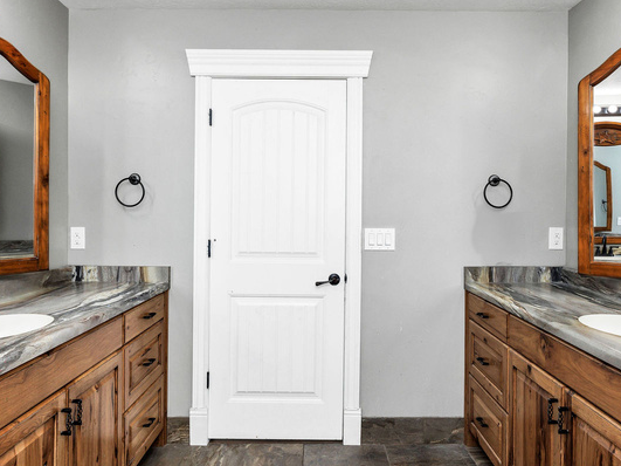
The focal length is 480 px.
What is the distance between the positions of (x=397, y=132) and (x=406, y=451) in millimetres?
1743

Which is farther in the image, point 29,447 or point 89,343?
point 89,343

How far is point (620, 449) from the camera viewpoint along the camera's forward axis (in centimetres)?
132

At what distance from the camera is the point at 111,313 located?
1.99 meters

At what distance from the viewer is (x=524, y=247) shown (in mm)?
2702

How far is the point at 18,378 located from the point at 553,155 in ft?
8.85

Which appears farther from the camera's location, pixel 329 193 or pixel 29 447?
pixel 329 193

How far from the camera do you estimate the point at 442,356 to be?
8.94 feet

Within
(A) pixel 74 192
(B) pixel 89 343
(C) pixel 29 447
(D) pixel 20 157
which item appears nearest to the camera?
(C) pixel 29 447

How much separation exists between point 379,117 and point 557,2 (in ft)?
3.73

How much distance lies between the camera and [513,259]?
2710 mm

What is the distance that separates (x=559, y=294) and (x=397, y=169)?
1.06 m

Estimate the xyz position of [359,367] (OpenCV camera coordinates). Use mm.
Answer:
(282, 745, 2698)

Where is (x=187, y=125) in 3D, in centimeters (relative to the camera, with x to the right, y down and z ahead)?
(-69, -61, 271)

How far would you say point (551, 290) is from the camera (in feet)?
7.94

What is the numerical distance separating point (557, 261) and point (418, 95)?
124cm

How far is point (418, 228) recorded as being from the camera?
2.71m

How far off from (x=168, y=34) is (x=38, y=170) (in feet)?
3.33

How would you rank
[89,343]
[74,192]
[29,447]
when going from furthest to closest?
[74,192] > [89,343] > [29,447]

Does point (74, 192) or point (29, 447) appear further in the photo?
point (74, 192)

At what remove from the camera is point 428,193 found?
2696 mm

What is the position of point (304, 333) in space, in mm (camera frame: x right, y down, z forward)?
(-25, 554, 2697)

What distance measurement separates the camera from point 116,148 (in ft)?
8.98
